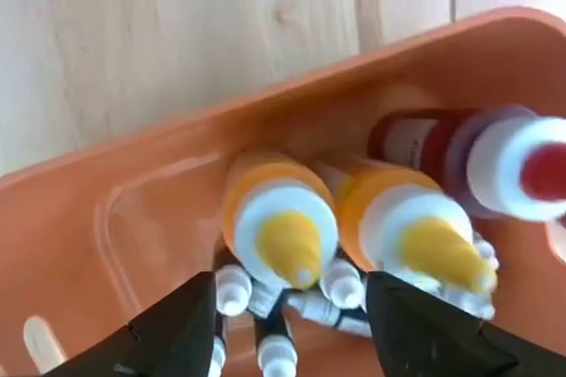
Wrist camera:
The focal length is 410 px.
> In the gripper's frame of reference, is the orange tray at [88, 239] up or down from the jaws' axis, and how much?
down by 2.0cm
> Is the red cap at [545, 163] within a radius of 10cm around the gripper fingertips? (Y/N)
Y
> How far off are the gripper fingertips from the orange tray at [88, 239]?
12.9cm
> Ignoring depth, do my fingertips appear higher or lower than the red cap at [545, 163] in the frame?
lower
